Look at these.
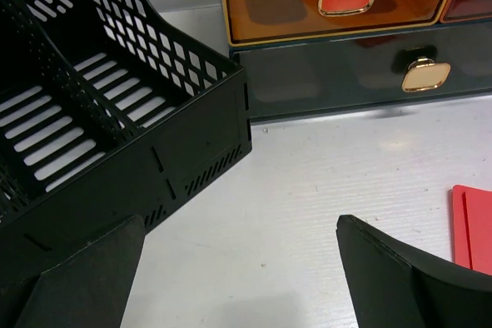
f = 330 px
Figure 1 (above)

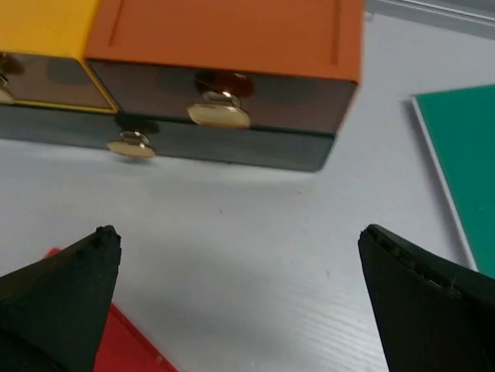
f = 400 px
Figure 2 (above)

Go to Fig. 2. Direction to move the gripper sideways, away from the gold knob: right.
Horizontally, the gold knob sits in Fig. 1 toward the right.
